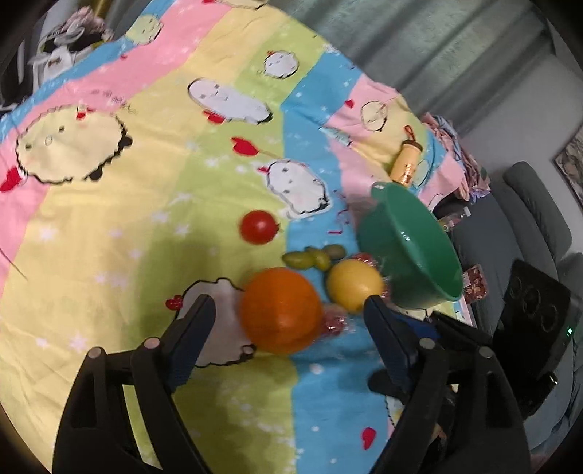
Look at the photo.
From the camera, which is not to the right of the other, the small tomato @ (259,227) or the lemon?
the small tomato
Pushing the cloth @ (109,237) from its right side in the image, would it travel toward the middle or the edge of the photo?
the edge
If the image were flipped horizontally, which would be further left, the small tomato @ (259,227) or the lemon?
the lemon
